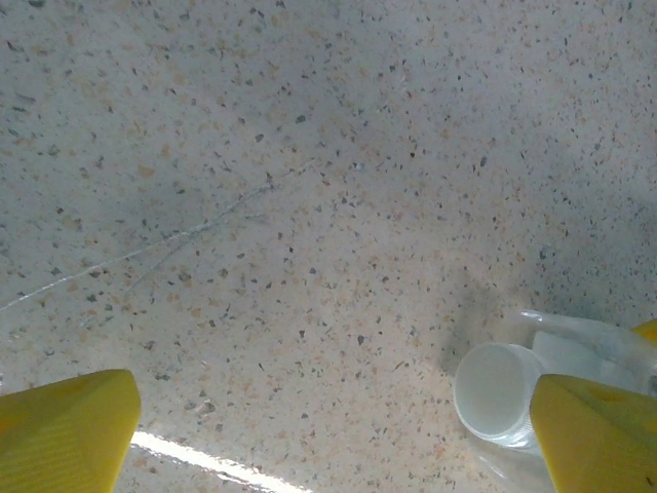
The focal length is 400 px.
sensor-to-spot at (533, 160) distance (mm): 209
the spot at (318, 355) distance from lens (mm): 169
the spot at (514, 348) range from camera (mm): 162
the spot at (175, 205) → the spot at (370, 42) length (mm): 106
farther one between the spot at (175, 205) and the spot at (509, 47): spot at (509, 47)
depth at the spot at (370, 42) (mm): 169
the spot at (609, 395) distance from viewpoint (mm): 76
